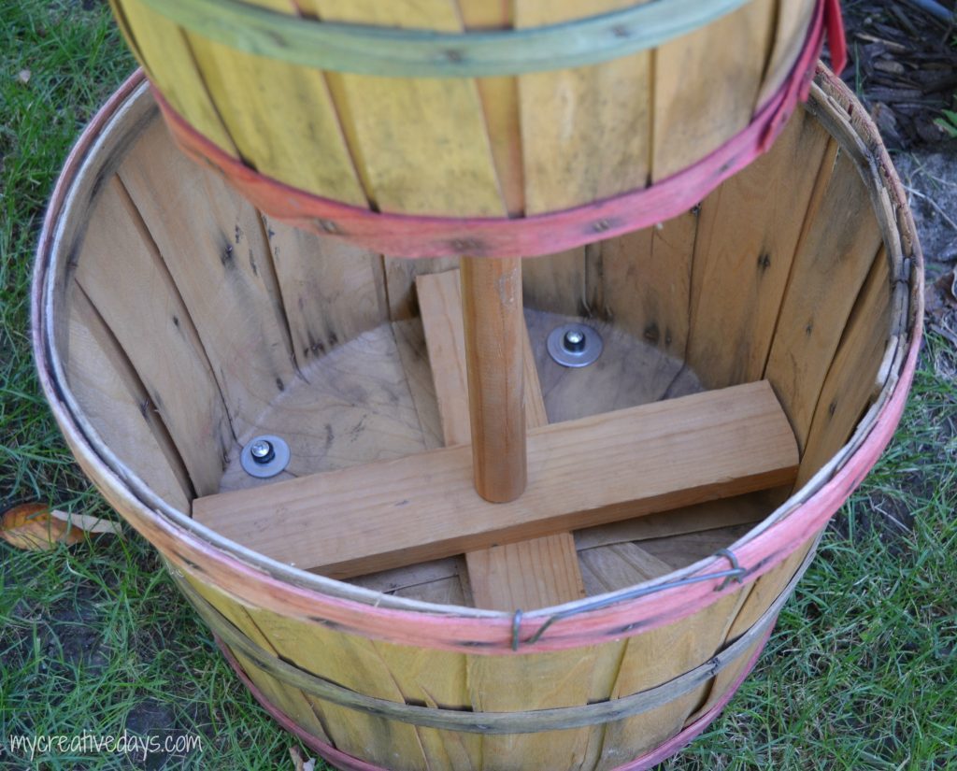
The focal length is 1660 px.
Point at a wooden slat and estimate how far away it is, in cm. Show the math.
Pixel: (548, 506)
Endpoints: (203, 521), (792, 439)
Size in pixels = sqrt((792 - 203)**2 + (521 - 439)**2) = 595 px
True size ~ 34.3 cm
Distance from the camera = focal length * true size / size in pixels = 1660 * 34.3 / 595 = 95.7 cm
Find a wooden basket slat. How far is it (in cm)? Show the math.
Pixel: (150, 320)
Endpoints: (102, 191), (216, 489)
Size in pixels = sqrt((216 - 102)**2 + (489 - 191)**2) = 319 px
True size ~ 18.2 cm
Distance from the camera = focal length * true size / size in pixels = 1660 * 18.2 / 319 = 94.7 cm
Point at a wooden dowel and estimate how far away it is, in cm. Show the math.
Pixel: (494, 374)
Endpoints: (489, 259), (501, 502)
Size in pixels = sqrt((501 - 489)**2 + (502 - 259)**2) = 243 px
True size ~ 12.5 cm
Distance from the camera = focal length * true size / size in pixels = 1660 * 12.5 / 243 = 85.4 cm
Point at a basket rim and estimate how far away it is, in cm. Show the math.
Pixel: (493, 623)
Endpoints: (112, 503), (903, 409)
Size in pixels = sqrt((903 - 112)**2 + (503 - 409)**2) = 797 px
True size ~ 36.6 cm
Distance from the camera = focal length * true size / size in pixels = 1660 * 36.6 / 797 = 76.2 cm
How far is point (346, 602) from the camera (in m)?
0.735
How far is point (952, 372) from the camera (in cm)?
113.8
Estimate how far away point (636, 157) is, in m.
0.644
